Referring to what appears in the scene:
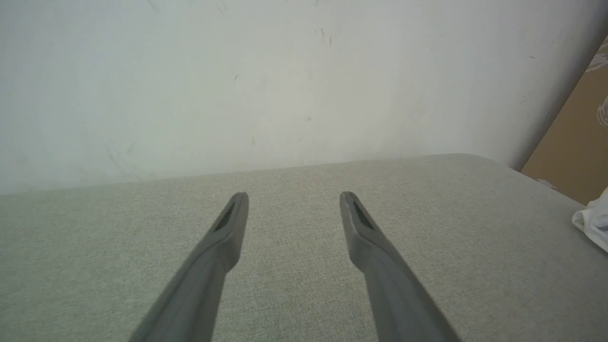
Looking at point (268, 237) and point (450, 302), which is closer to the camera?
point (450, 302)

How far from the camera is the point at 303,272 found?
0.689 feet

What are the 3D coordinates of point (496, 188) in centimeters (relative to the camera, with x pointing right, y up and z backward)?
(27.8, -3.6, -32.4)

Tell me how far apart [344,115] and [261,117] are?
7.56 inches

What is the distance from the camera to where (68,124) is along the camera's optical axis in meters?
0.367

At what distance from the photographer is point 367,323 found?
6.75 inches

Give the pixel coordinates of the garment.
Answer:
(594, 223)

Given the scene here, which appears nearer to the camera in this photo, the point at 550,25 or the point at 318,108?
the point at 318,108

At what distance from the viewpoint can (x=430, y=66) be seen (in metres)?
0.543

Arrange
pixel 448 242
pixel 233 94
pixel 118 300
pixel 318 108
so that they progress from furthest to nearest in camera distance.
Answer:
1. pixel 318 108
2. pixel 233 94
3. pixel 448 242
4. pixel 118 300

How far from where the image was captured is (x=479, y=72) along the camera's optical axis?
60.2cm

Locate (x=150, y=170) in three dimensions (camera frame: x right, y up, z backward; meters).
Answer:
(-0.299, -0.014, -0.451)

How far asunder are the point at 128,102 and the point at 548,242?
1.994 feet

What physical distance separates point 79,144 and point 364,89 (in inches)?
21.83

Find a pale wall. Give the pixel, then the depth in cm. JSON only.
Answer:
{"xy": [285, 86], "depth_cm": 45.6}

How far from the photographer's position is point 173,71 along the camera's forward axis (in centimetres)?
38.1

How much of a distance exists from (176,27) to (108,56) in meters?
0.113

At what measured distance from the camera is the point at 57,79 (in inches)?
13.08

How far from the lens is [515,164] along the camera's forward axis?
2.936ft
